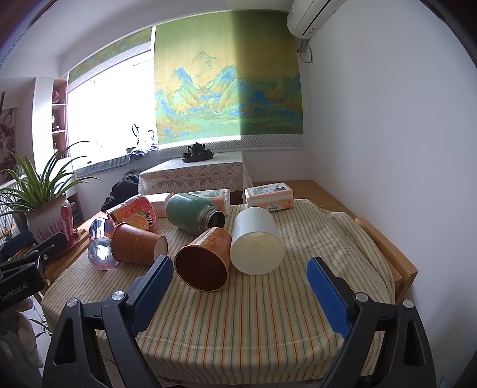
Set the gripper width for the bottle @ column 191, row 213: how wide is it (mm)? About 73 mm.
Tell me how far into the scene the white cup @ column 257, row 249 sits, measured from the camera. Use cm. About 24.1 cm.
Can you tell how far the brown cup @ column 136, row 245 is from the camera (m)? About 0.254 m.
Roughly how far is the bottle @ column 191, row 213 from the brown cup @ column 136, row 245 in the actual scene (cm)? About 12.0 cm.
